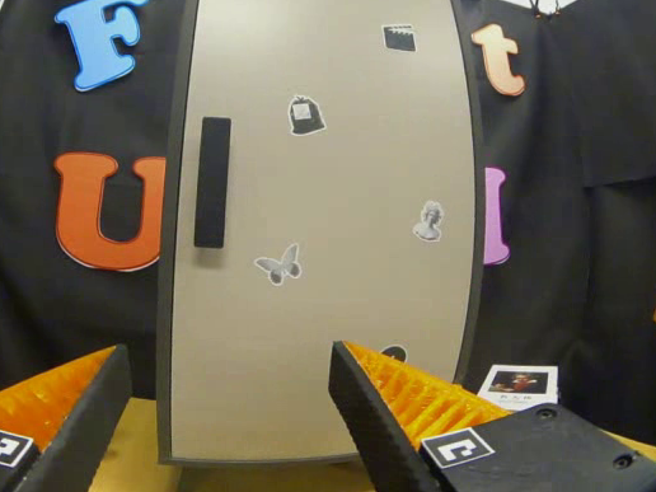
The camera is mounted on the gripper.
From where the picture was taken, point (28, 251) is about 749 millimetres away.
The camera sees point (577, 239) at a depth of 1087 millimetres.
The camera's distance to point (144, 209) comes out to 813 millimetres.
When point (426, 160) and point (14, 251) are compared by distance to the camera, the closer is point (426, 160).
Depth-wise, of point (88, 132) and point (261, 165), the nearer is point (261, 165).
